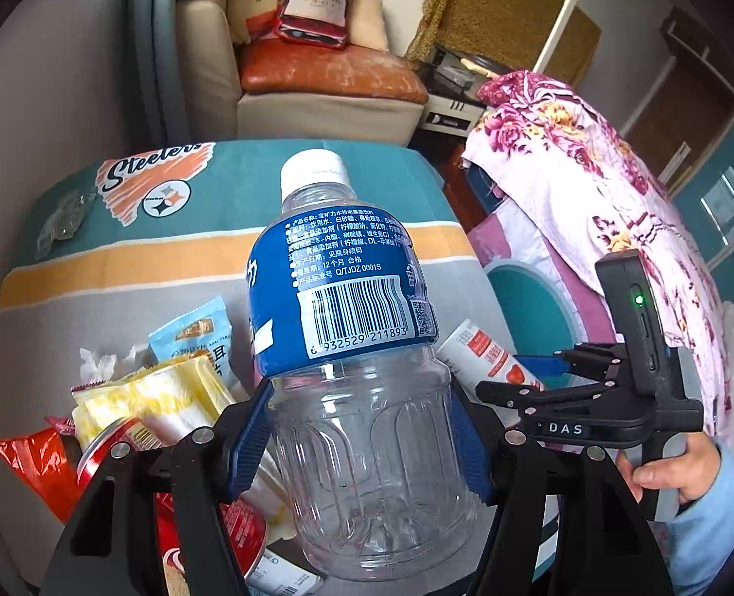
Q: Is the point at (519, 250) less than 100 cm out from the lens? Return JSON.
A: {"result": true}
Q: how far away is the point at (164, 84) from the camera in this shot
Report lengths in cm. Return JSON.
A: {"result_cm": 48.9}
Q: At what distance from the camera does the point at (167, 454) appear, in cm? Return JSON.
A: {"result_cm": 6.8}
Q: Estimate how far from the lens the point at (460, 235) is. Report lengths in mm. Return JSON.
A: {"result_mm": 342}
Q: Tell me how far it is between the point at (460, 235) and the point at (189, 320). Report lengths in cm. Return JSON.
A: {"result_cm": 30.0}
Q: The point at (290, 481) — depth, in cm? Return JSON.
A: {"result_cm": 9.7}
